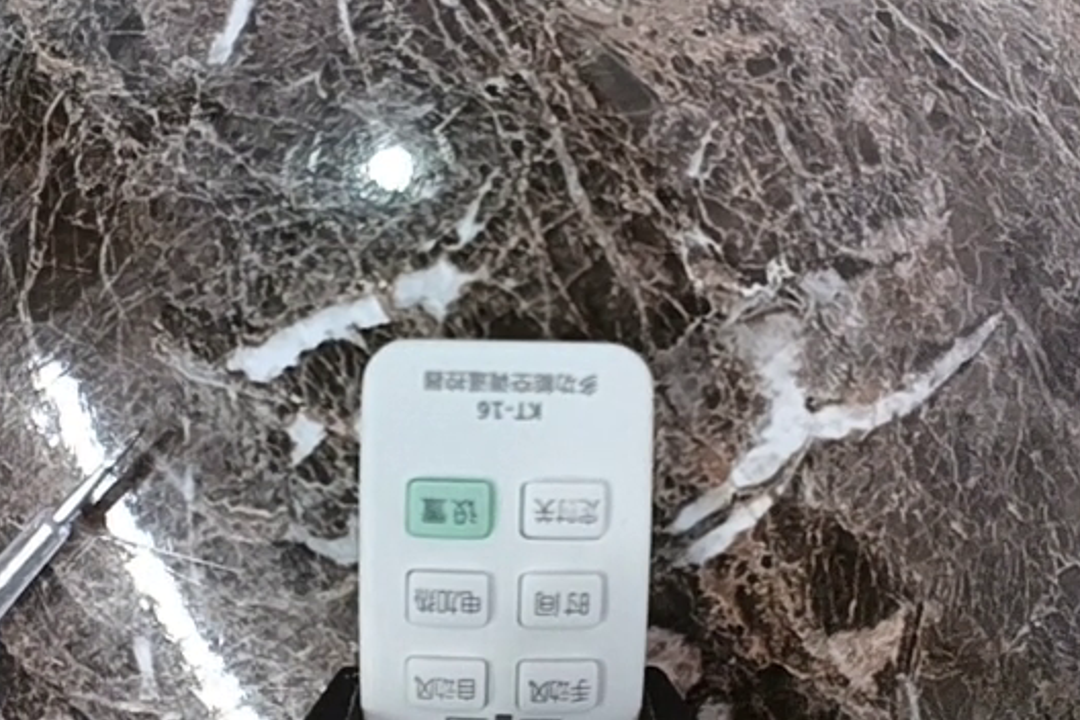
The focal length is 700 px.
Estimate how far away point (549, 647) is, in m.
0.078
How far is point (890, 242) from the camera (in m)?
0.104
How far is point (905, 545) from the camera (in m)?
0.098
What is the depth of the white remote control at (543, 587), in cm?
8.3
